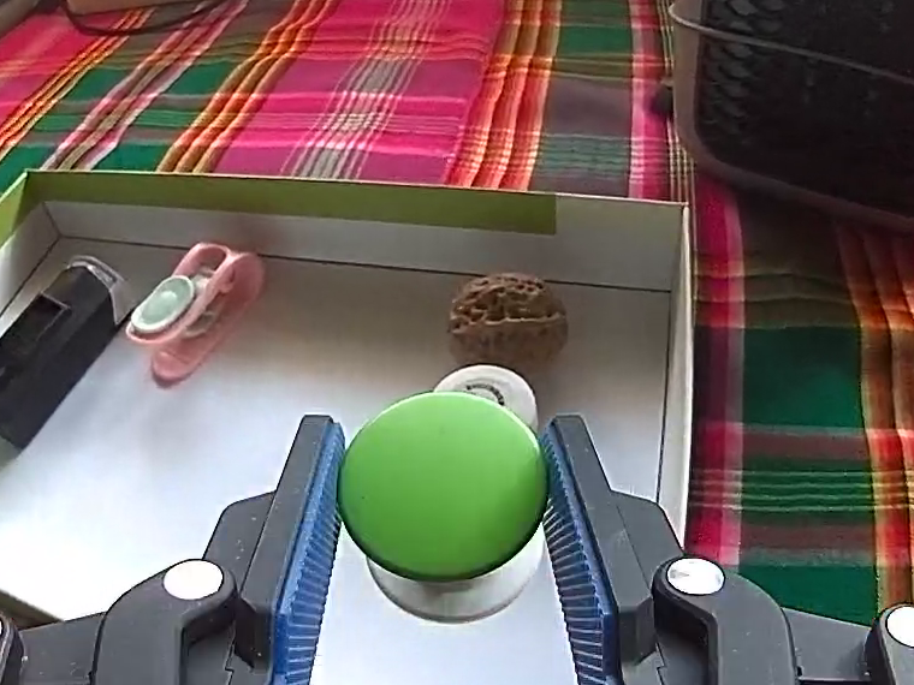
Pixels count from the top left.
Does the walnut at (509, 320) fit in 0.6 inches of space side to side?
Nope.
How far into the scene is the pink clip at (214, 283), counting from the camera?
8.5 inches.
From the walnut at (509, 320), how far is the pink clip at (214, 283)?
3.6 inches.
